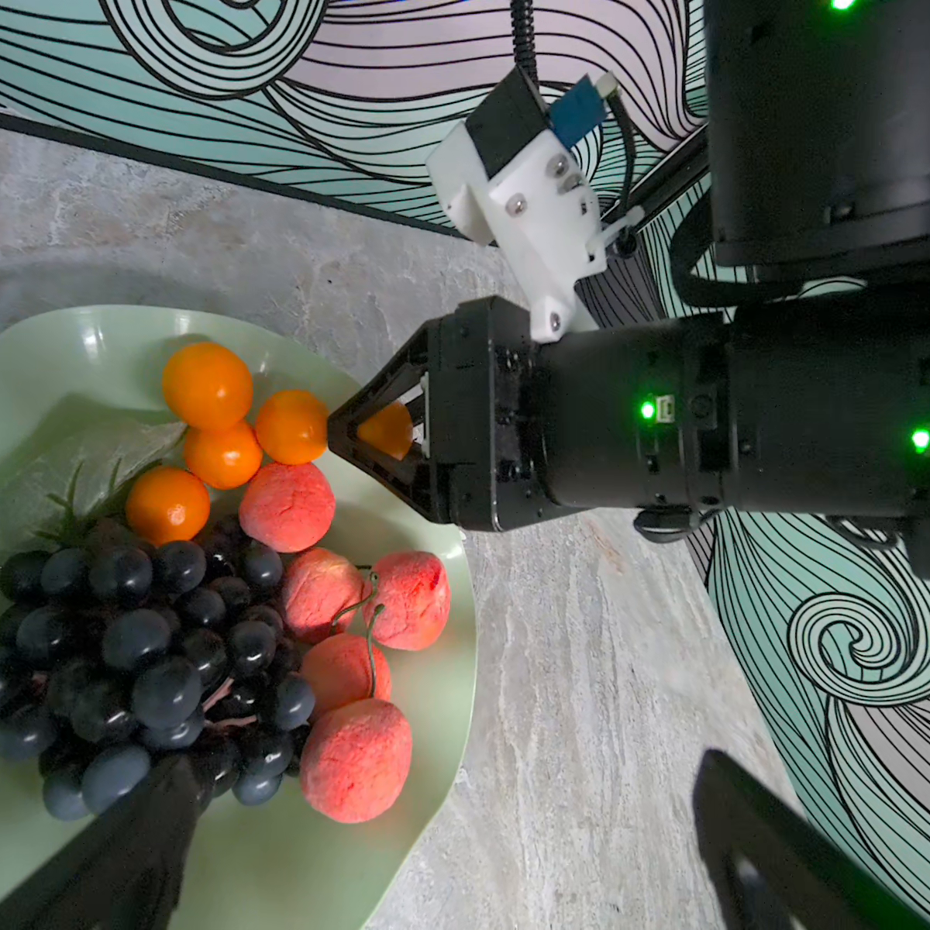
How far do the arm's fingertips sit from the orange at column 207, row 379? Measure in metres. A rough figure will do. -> 0.17 m
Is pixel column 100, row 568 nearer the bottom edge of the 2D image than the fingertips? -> No
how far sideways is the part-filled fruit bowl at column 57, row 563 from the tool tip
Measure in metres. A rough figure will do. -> Left by 0.13 m
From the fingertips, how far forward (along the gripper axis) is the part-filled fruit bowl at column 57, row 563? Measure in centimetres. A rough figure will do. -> 9 cm
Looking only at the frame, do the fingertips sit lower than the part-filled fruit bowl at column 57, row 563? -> Yes
